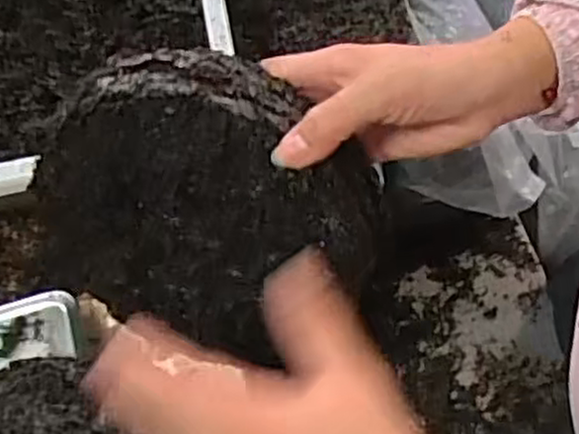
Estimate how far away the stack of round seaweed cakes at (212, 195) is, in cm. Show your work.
Opposite edges: (35, 208), (380, 208)
Real size ≈ 20.3 cm
Size in the image = 380 − 35 = 345 px
Focal length ≈ 740 px
Distance from the camera = focal length × real size ÷ size in the image = 740 × 20.3 ÷ 345 = 43.5 cm
